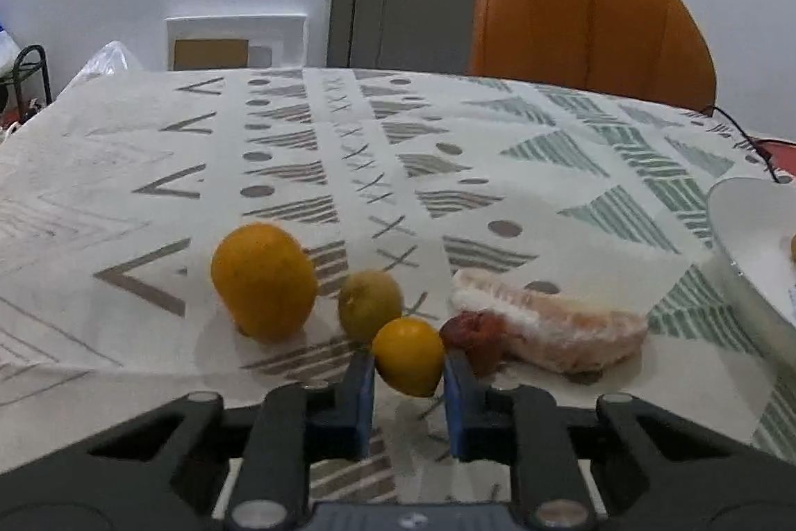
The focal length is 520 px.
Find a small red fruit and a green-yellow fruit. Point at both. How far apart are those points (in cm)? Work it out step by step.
Small red fruit: at (476, 338), depth ≈ 17.8 cm
Green-yellow fruit: at (370, 304), depth ≈ 18.5 cm
Offset across the image ≈ 3.9 cm
Depth offset = 18.5 - 17.8 = 0.7 cm
Straight-line distance = √(offset across the image² + depth offset²) = √(3.9² + 0.7²) = 4.0 cm
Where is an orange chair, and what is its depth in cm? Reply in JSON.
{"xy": [591, 27], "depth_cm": 73.6}
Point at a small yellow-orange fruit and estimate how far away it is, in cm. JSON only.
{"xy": [408, 357], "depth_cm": 13.9}
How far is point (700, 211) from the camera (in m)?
0.316
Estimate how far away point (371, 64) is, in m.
1.596
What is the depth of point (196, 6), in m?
1.380
